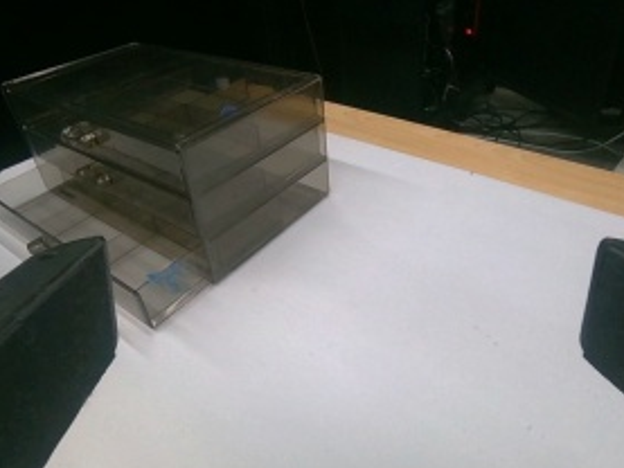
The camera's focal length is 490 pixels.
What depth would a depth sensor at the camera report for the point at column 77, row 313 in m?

0.075 m

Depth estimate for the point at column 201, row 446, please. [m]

0.242 m

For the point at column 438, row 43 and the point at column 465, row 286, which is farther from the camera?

the point at column 438, row 43

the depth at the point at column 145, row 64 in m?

0.450 m

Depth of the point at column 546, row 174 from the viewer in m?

0.451 m

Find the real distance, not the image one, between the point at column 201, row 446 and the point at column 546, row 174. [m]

0.375 m

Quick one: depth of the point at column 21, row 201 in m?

0.432 m

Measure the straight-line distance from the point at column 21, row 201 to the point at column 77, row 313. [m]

0.426 m

